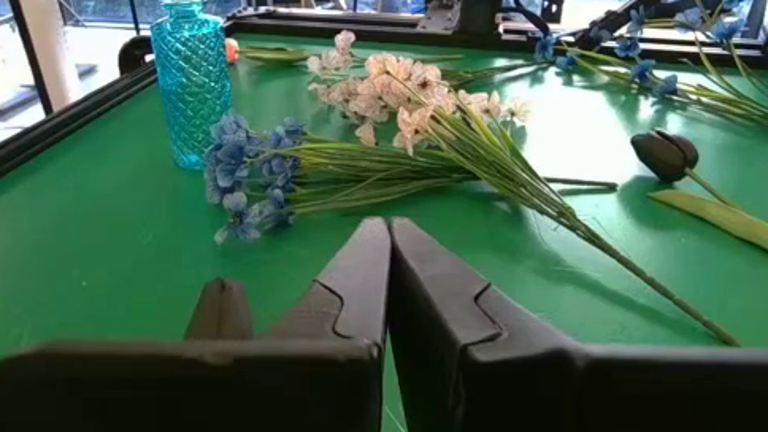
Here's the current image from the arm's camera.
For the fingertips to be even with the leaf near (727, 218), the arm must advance 21 cm.
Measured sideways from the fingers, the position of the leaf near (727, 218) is 25 cm to the right.
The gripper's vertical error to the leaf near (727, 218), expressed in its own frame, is 10 cm down.
